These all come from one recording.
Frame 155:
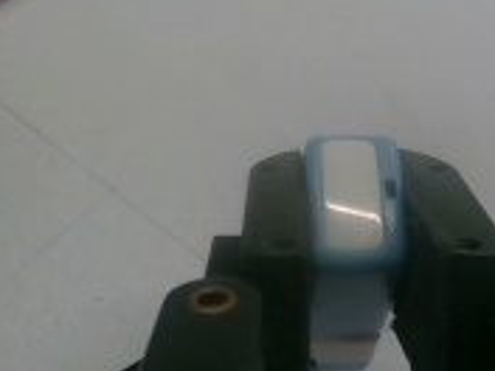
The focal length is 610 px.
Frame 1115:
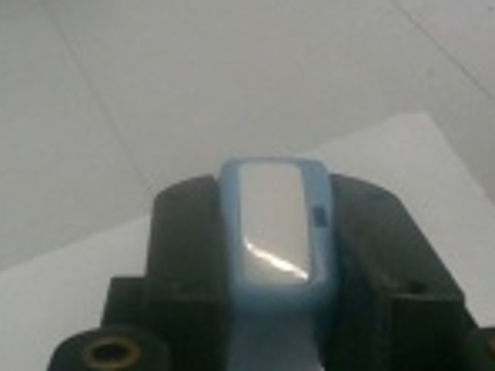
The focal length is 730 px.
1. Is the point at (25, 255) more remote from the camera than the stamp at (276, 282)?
Yes
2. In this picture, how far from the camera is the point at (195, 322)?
~7.5 centimetres
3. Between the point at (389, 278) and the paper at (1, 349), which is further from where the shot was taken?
The paper at (1, 349)
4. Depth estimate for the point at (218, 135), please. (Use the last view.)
~19.2 centimetres
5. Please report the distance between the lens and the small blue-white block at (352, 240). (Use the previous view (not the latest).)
~8.9 centimetres
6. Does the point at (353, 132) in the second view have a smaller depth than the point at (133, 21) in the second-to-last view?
Yes
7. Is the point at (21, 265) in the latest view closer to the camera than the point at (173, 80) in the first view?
Yes
